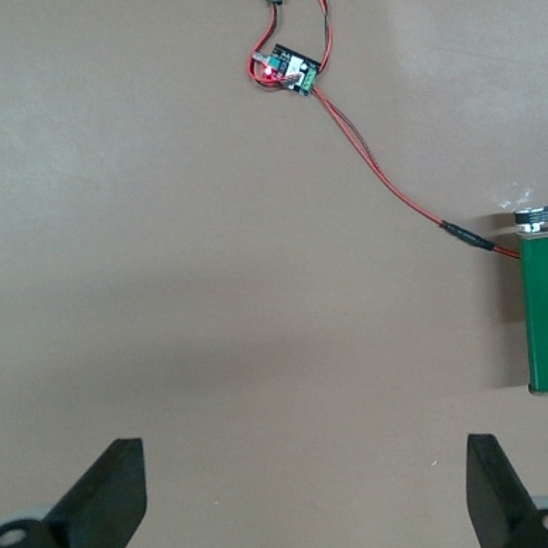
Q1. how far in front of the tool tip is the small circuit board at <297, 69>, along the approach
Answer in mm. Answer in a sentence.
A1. The gripper's remaining advance to be level with the small circuit board at <297, 69> is 394mm.

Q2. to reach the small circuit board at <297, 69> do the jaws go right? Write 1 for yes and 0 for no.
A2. 0

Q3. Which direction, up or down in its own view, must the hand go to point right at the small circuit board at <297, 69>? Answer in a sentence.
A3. In my own camera frame, to point at the small circuit board at <297, 69> I have to go up.

